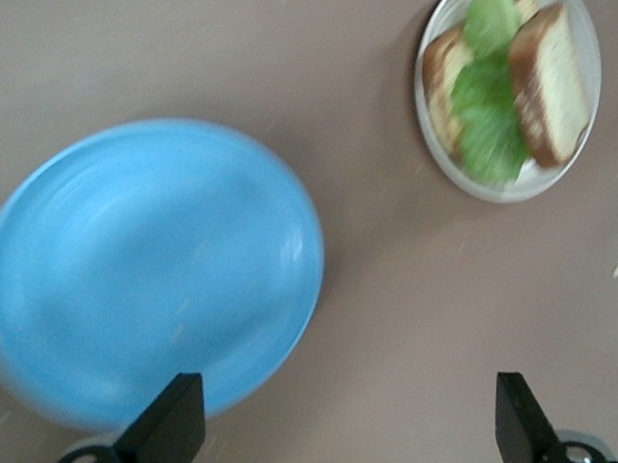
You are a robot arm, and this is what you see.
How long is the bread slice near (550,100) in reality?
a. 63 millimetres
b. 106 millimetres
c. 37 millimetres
b
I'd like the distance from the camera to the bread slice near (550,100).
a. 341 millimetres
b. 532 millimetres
a
